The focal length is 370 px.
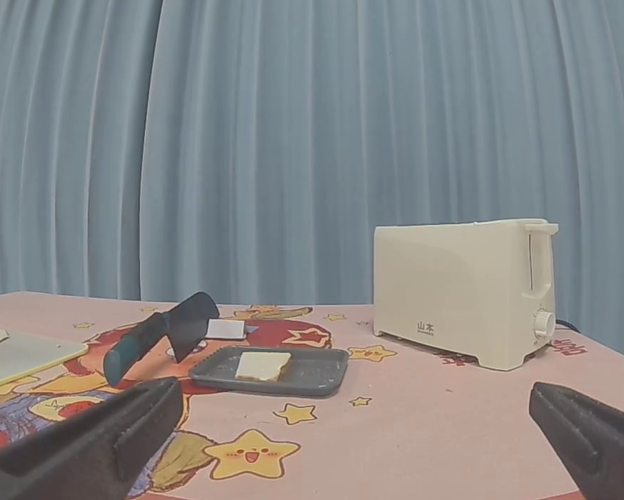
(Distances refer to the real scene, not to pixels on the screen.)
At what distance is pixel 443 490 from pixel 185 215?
4.197 feet

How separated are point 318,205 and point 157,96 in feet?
2.412

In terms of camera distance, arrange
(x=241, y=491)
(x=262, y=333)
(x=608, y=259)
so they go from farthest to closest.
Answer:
(x=608, y=259)
(x=262, y=333)
(x=241, y=491)

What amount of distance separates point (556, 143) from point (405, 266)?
108.6 centimetres

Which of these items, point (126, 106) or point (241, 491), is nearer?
point (241, 491)

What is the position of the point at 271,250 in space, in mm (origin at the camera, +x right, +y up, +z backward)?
(-139, -3, -1292)

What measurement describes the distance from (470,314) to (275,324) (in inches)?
13.06

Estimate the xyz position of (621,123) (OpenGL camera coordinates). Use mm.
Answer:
(1169, 456, -1076)

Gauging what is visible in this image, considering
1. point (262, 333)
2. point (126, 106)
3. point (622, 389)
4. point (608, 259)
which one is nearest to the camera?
point (622, 389)

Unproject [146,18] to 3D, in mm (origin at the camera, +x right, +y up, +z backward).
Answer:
(-695, 907, -1291)

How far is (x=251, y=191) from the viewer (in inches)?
50.18

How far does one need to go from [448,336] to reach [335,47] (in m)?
1.162

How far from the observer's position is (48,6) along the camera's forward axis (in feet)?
4.530

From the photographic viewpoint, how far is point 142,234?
130.7cm

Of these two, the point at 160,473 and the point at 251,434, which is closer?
the point at 160,473

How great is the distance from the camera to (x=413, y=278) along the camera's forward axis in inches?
18.08

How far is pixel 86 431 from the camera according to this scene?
75mm

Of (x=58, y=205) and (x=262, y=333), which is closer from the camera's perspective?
(x=262, y=333)

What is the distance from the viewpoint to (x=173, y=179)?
133.8 cm

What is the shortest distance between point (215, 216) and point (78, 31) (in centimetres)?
108.5

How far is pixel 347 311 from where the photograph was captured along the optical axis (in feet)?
2.291

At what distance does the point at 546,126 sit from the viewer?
1.140 m

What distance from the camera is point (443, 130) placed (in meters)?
1.187
